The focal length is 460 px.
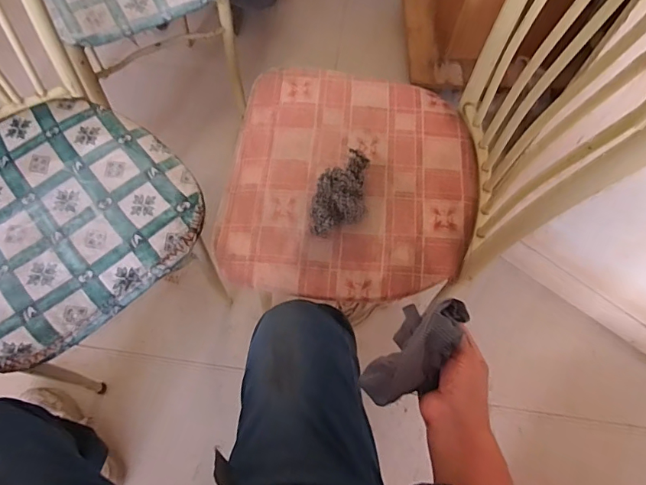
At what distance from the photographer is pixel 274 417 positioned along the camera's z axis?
20.83 inches

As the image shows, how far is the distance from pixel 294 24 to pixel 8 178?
1.033 m

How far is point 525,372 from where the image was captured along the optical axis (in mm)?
1069

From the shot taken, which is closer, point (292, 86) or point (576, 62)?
point (576, 62)

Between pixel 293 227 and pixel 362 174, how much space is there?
0.400 feet

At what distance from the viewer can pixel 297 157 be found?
0.678 metres

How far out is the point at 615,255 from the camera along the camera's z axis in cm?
88.2

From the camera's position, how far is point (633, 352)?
1032 mm

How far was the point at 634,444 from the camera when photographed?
0.955 meters

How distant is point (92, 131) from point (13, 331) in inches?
12.30

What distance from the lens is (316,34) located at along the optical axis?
1.409 meters

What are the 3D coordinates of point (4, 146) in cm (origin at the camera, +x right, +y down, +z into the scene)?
(-47.7, -14.4, 67.0)

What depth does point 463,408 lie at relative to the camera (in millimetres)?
426

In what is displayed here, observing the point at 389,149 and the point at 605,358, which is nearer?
the point at 389,149

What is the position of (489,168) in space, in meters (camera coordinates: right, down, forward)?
(0.240, -0.106, 0.667)

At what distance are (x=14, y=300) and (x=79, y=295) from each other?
8.0 cm

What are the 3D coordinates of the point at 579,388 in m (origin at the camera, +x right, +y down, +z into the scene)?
(0.567, 0.324, 1.031)

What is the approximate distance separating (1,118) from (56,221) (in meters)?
0.207

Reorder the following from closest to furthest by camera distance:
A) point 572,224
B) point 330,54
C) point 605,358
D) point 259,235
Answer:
point 259,235 → point 572,224 → point 605,358 → point 330,54

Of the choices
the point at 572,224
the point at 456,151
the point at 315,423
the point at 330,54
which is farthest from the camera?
the point at 330,54

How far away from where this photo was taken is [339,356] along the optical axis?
1.880ft

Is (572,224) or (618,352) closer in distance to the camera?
(572,224)

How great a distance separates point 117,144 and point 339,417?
0.507 m
